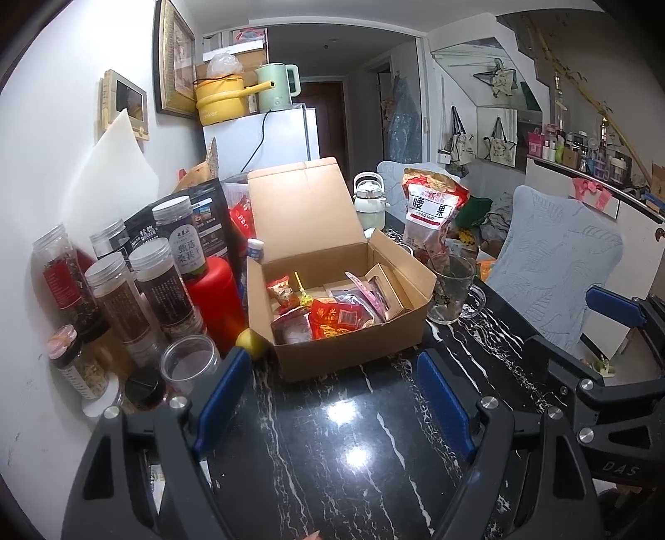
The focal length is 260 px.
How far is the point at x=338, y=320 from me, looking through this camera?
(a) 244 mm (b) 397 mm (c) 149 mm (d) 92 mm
(b) 397 mm

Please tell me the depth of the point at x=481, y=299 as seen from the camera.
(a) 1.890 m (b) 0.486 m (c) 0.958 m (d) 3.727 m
(b) 0.486 m

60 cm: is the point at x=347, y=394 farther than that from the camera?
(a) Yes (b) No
(b) No

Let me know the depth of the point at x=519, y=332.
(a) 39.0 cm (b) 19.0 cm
(a) 39.0 cm

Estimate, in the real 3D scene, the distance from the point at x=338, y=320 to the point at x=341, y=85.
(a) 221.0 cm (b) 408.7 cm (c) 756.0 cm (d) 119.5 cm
(b) 408.7 cm

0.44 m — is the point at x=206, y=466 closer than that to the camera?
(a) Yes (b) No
(a) Yes

